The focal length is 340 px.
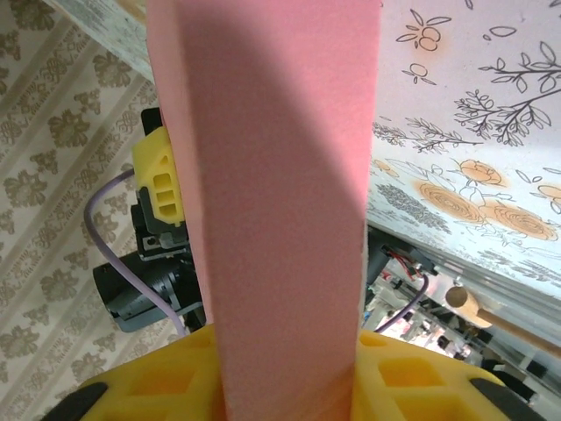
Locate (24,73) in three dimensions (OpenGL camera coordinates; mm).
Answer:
(-441, 234, -578)

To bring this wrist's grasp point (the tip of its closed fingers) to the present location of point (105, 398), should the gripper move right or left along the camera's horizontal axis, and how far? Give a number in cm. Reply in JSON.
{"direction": "left", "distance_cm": 3.2}

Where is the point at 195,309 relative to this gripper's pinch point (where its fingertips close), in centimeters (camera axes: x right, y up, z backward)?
(-9.5, -7.0, -27.3)

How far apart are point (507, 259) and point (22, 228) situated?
0.749 meters

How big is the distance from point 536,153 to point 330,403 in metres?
0.095

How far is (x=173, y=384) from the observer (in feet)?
0.233

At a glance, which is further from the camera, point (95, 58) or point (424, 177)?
point (95, 58)

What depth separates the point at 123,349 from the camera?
0.739m

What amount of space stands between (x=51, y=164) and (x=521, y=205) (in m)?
0.715

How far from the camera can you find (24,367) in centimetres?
68.2

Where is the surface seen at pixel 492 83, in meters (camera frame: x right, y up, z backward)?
(0.055, 0.033, -0.090)

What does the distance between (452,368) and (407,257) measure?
401 mm

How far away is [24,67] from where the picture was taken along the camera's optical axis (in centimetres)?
57.7

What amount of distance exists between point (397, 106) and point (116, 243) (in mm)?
681

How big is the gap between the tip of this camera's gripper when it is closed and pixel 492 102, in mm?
88

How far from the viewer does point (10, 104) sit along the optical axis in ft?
1.906

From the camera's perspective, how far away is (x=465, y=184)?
0.511 feet

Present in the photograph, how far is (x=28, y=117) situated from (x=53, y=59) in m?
0.110

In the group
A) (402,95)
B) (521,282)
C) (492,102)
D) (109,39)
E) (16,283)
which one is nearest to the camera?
(492,102)

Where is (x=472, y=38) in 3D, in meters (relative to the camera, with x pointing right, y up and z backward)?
(0.045, 0.041, -0.080)

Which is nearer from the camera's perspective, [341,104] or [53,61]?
[341,104]

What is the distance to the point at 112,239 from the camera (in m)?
0.683

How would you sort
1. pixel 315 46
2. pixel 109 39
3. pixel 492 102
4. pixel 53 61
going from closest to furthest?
pixel 315 46 → pixel 492 102 → pixel 109 39 → pixel 53 61

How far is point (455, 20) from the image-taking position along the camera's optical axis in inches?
3.10

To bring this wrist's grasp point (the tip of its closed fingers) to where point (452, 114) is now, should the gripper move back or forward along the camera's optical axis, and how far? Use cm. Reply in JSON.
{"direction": "forward", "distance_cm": 2.0}

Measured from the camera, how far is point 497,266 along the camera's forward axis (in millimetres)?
246

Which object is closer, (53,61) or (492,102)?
(492,102)
